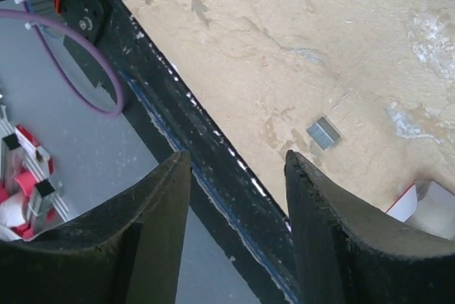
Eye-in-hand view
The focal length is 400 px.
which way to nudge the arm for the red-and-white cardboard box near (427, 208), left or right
right
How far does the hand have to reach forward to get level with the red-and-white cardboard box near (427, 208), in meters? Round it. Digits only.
0.03
